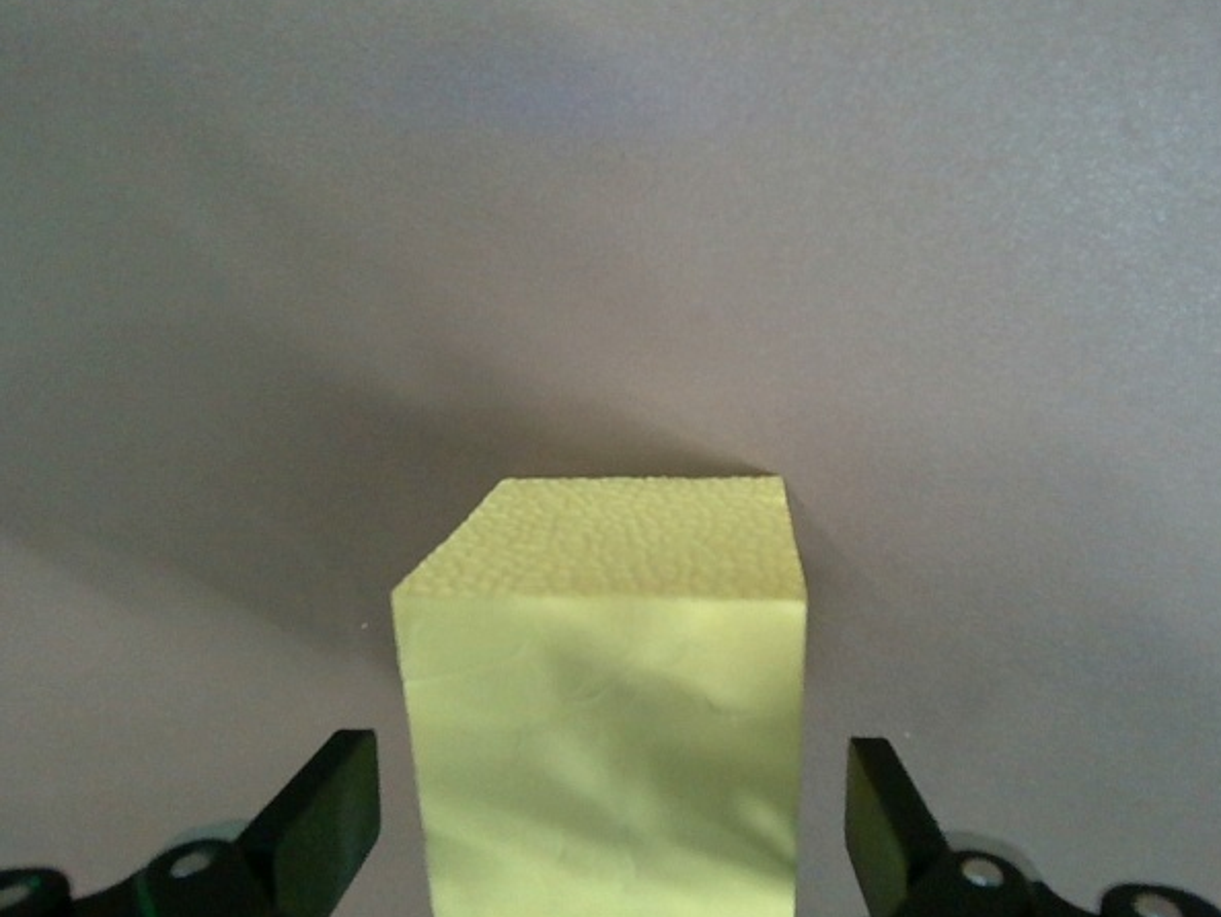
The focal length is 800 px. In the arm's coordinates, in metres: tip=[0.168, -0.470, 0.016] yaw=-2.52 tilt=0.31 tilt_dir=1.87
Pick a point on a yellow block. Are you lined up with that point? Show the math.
Yellow block: pixel (609, 714)
Where the gripper would land: (614, 776)
Gap right in the picture ≈ 0.007 m
Gap up in the picture ≈ 0.044 m
Picture right, in the arm's axes = (cos(yaw), sin(yaw)) = (cos(-2.52), sin(-2.52)) = (-0.813, -0.582)
Picture up, in the arm's axes = (-sin(yaw), cos(yaw)) = (0.582, -0.813)
Move = gap right × picture right + gap up × picture up = 0.007 × (-0.813, -0.582) + 0.044 × (0.582, -0.813) = (0.020, -0.040) m
New position = tip + move = (0.168, -0.470) + (0.020, -0.040) = (0.188, -0.510) m
Length of the move = √(0.020² + (-0.040)²) = 0.045 m
Lined up (within 0.02 m)? 0.045 ≥ 0.02, so no
